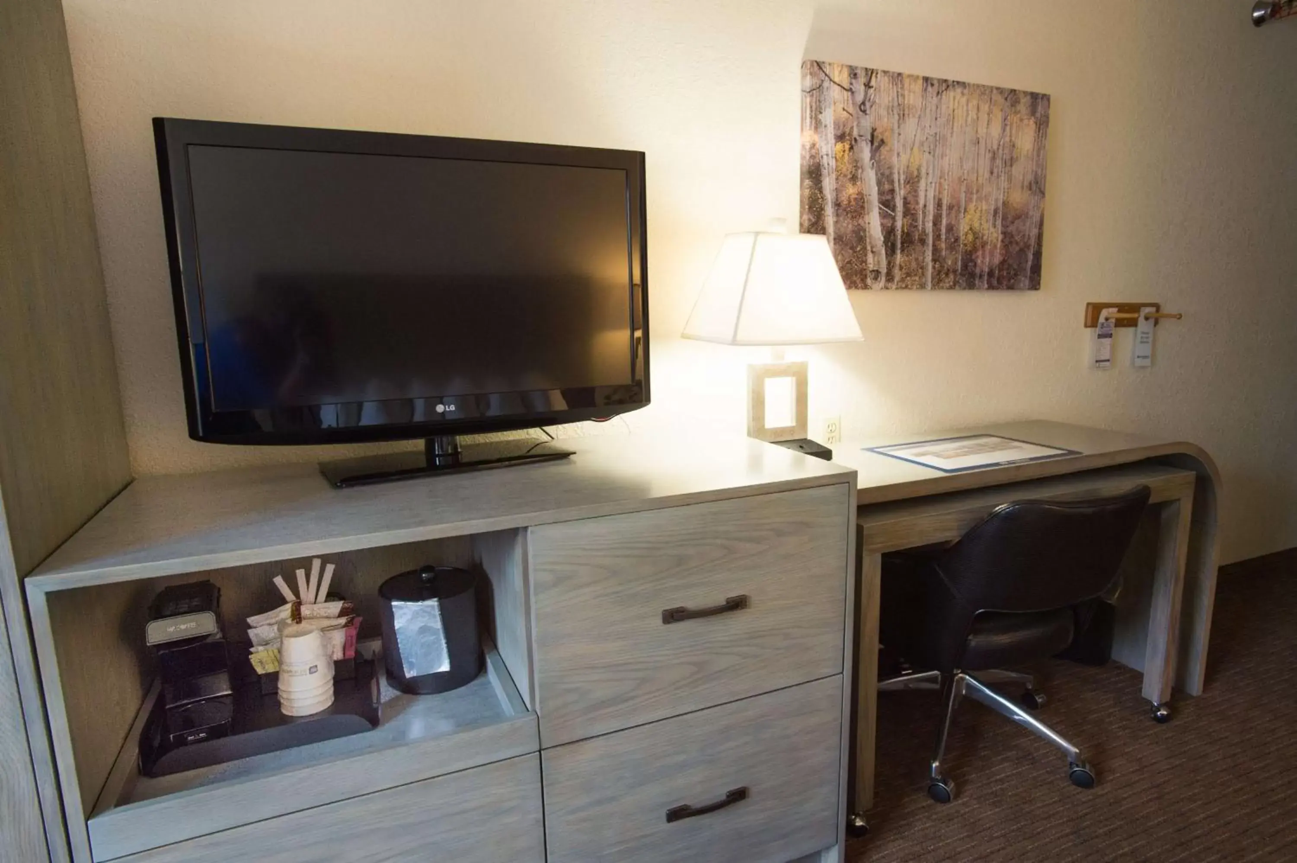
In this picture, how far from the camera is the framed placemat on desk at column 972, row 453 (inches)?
approximately 85.9 inches
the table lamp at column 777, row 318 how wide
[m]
approximately 0.391 meters
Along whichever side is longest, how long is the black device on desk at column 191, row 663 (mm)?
approximately 271 millimeters
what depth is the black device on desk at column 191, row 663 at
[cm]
approximately 148.4 centimeters
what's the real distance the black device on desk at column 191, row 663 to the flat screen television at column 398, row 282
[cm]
approximately 76.0 centimeters
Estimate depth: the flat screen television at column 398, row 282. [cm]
approximately 158.1 centimeters
